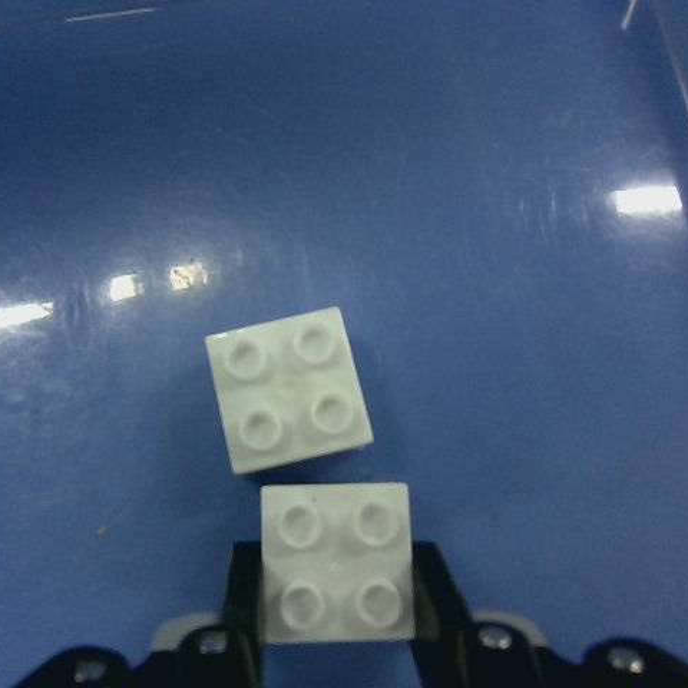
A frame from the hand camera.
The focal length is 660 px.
Input: How far away from the viewer does the held block located at (336, 564) sit (centimeters)?
Output: 14.1 centimetres
Input: Could you tell me the width of the held block located at (336, 564) (centimeters)?
Output: 3.2 centimetres
